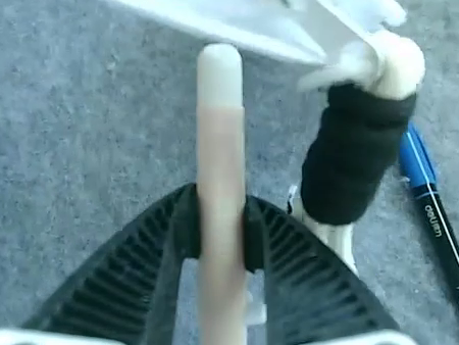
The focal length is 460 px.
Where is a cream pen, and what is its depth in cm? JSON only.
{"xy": [218, 137], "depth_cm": 12.3}
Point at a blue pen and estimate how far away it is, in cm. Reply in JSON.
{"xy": [441, 240], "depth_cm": 20.9}
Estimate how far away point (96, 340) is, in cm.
7.7
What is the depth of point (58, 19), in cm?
28.4
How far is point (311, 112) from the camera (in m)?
0.249
